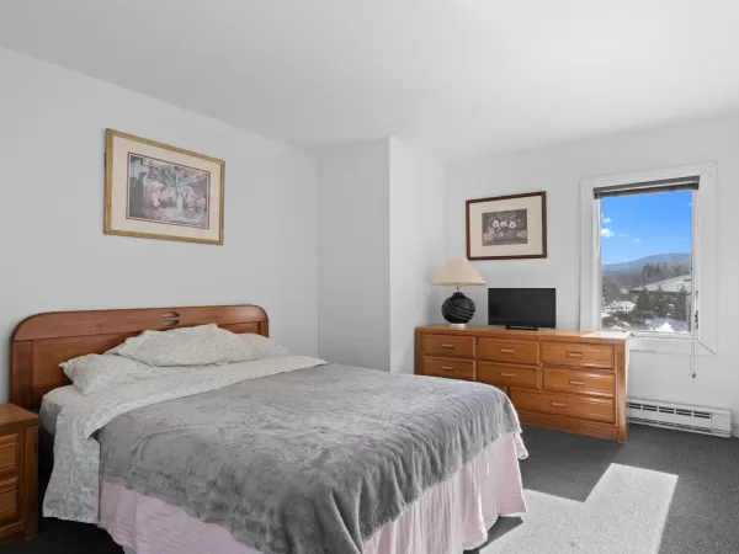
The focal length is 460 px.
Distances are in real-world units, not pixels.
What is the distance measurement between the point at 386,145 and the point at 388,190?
0.41 meters

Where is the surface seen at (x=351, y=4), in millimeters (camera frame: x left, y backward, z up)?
(83, -2208, 1296)

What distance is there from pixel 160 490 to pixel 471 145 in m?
3.78

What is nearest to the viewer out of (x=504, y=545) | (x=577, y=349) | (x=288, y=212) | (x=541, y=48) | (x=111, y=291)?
(x=504, y=545)

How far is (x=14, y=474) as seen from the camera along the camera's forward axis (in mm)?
2212

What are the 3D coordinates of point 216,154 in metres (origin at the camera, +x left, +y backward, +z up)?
(1.23, -3.76, 0.98)

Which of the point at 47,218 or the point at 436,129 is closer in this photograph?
the point at 47,218

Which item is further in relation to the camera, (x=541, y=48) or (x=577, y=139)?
(x=577, y=139)

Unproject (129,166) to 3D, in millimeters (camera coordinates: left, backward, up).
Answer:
(1621, -3194, 748)

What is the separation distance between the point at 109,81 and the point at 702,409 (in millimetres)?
4965

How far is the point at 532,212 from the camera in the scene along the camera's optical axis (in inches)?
177

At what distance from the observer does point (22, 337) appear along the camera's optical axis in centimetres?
263

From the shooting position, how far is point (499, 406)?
8.03 ft

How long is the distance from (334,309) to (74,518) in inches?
106

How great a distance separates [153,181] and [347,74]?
1.57 m

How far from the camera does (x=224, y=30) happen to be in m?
2.43

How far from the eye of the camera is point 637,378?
13.0 ft

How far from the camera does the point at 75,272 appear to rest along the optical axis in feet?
9.61

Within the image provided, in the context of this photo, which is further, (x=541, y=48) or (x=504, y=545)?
(x=541, y=48)

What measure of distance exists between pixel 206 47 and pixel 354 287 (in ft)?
7.74

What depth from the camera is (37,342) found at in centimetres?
270

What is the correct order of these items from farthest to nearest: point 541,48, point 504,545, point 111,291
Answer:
1. point 111,291
2. point 541,48
3. point 504,545

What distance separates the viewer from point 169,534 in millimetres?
1692
